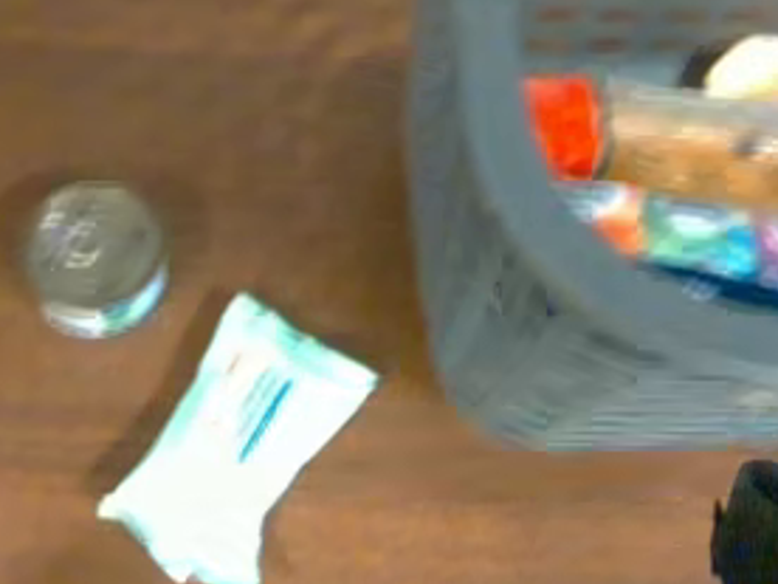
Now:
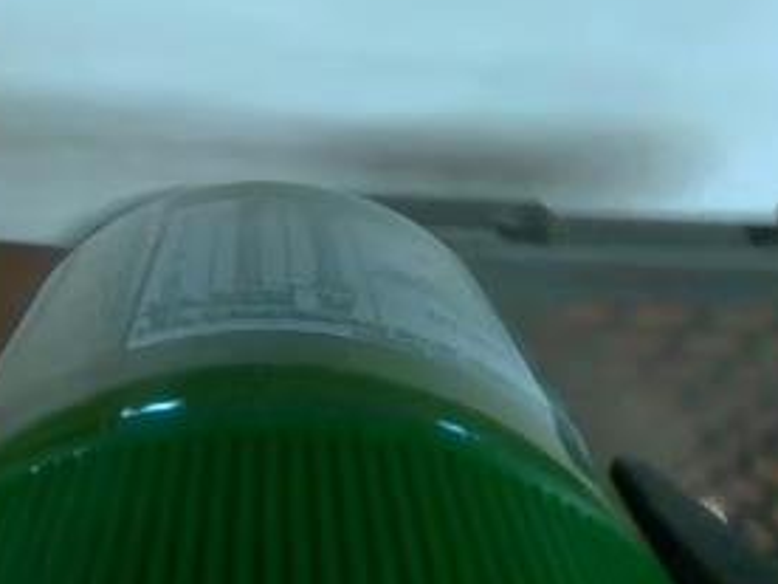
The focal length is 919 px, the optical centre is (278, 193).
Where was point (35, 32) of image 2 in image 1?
out of view
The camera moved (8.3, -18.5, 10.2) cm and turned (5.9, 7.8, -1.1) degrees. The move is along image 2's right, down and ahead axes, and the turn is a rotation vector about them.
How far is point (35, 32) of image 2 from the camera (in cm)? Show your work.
Same point in image 1: out of view, so can't triangulate
Estimated depth ~ 42.7 cm
